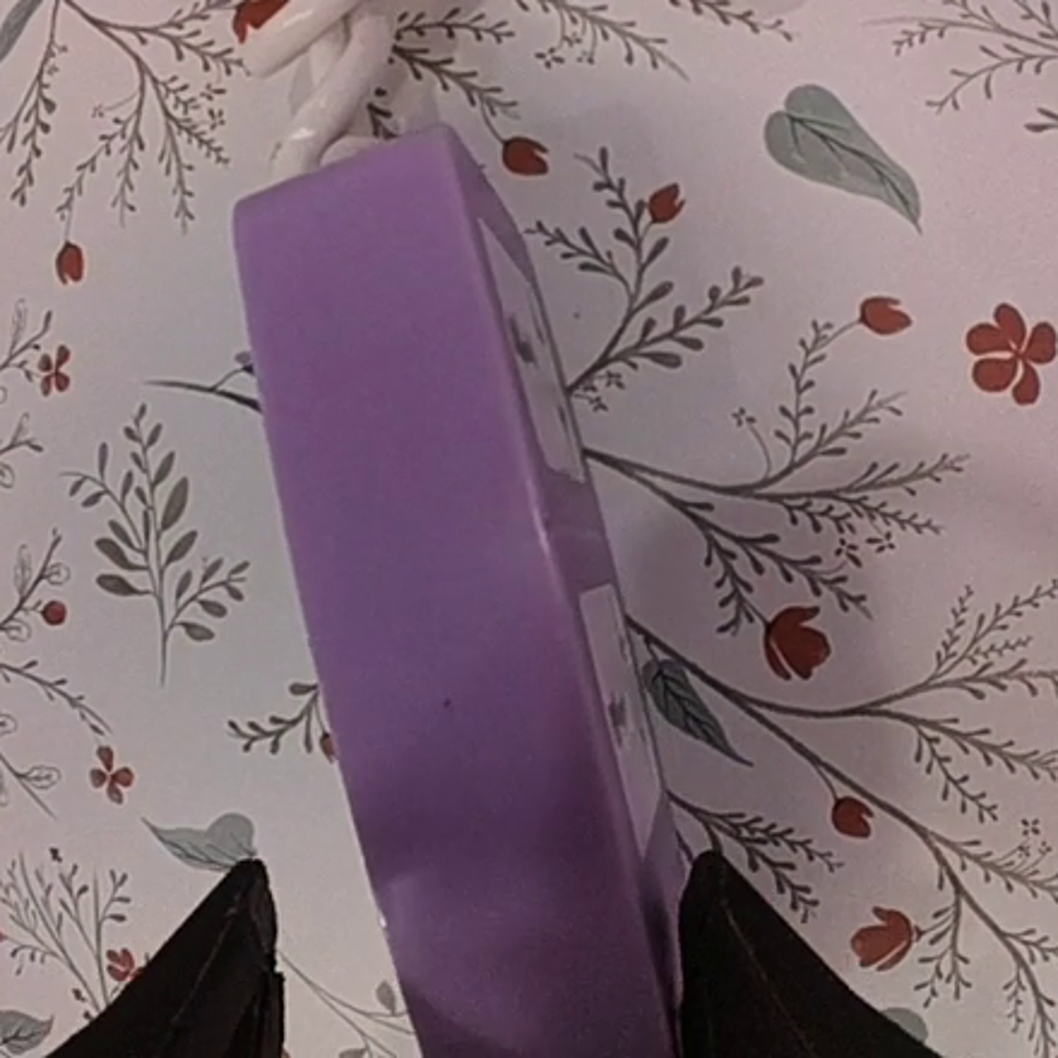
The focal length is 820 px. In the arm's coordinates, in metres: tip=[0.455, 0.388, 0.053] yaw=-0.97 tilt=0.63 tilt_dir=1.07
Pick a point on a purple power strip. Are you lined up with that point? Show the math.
Purple power strip: pixel (441, 506)
Going straight down, the gripper lands at: (477, 899)
Error right in the image ≈ -0.002 m
Error up in the image ≈ 0.049 m
Image right, in the arm's axes = (cos(yaw), sin(yaw)) = (cos(-0.97), sin(-0.97)) = (0.565, -0.825)
Image up, in the arm's axes = (-sin(yaw), cos(yaw)) = (0.825, 0.565)
Move = error right × image right + error up × image up = -0.002 × (0.565, -0.825) + 0.049 × (0.825, 0.565) = (0.039, 0.029) m
New position = tip + move = (0.455, 0.388) + (0.039, 0.029) = (0.494, 0.417) m
Distance to move = √(0.039² + 0.029²) = 0.049 m
Lined up (within 0.02 m)? 0.049 ≥ 0.02, so no
